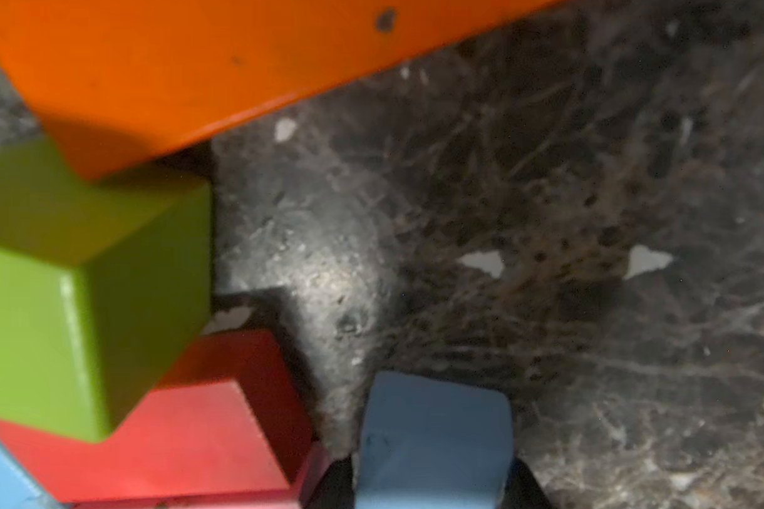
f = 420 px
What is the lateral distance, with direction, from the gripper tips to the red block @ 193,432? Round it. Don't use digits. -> Left: five centimetres.
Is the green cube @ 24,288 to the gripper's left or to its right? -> Left.
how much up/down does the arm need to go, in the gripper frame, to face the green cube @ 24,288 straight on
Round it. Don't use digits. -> Up: six centimetres.
